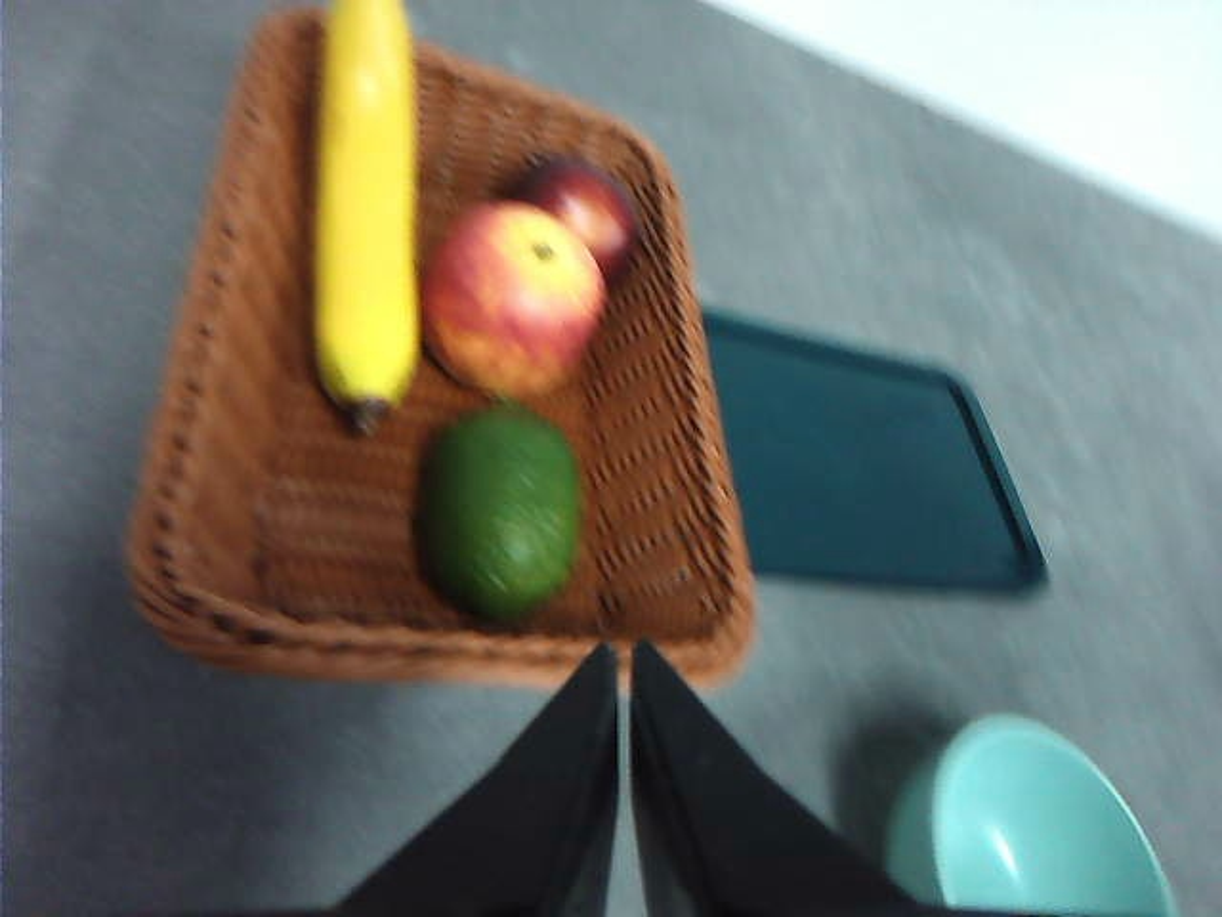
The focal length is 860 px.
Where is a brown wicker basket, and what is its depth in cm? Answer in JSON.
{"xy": [212, 461], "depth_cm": 25.7}
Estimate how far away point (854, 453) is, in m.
0.486
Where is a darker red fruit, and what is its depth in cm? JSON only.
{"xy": [583, 201], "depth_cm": 36.6}
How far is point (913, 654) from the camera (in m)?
0.427
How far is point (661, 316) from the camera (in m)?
0.384
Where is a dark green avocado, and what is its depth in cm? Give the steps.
Position in the image: (499, 509)
Endpoints: (487, 620), (513, 403)
Size in pixels = sqrt((513 - 487)^2 + (620 - 403)^2) = 219 px
Actual size: about 7.8 cm
Distance from the camera = focal length * actual size / size in pixels = 860 * 7.8 / 219 = 30.6 cm
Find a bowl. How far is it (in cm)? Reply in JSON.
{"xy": [1022, 824], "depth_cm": 37.5}
